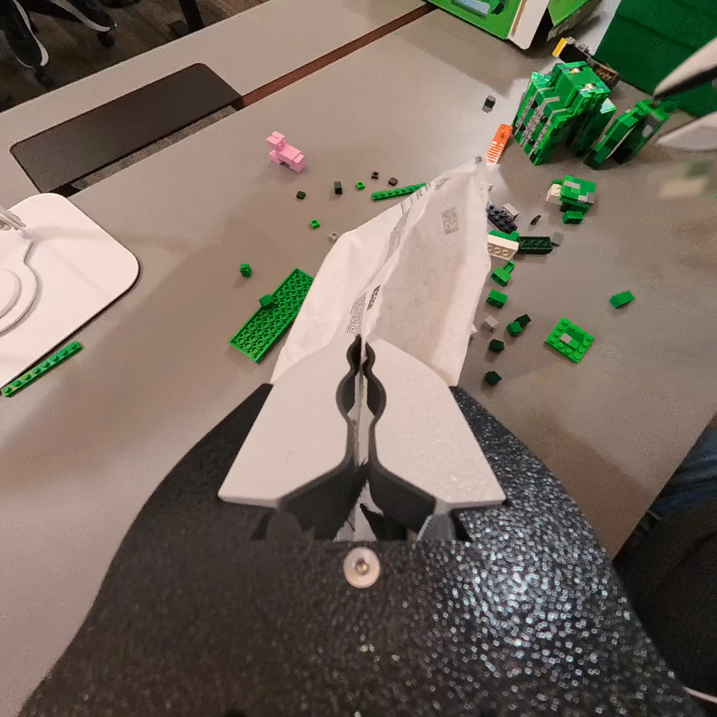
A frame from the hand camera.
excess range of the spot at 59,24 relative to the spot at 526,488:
60 inches
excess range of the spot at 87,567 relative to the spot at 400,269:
3 inches
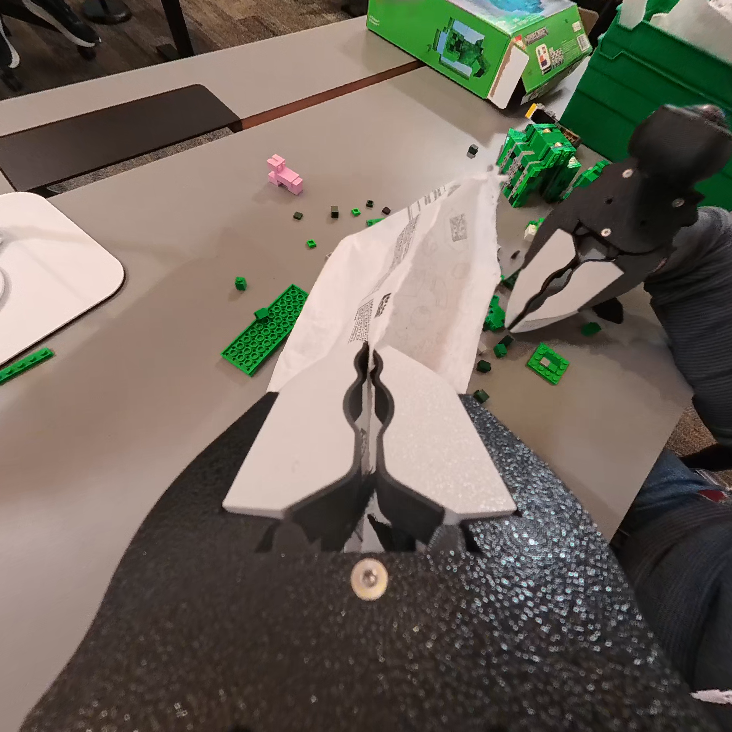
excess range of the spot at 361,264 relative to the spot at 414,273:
2 inches
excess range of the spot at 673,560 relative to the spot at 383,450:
8 inches
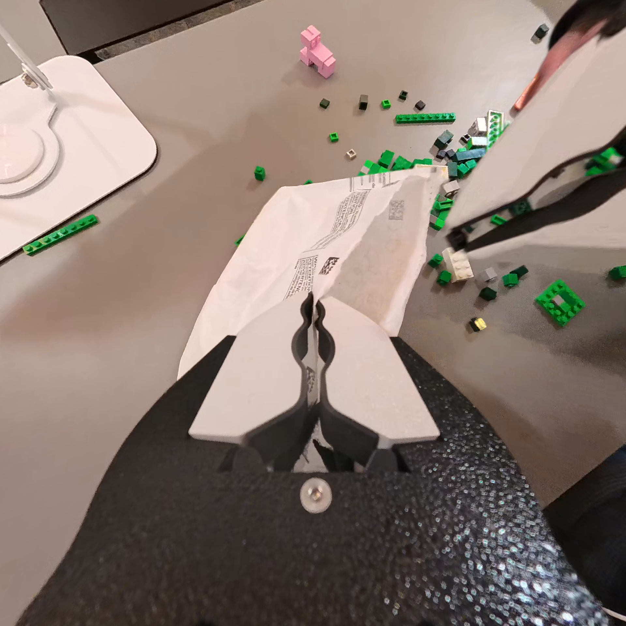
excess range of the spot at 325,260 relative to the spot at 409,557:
4 inches
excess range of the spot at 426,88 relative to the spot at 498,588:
10 inches
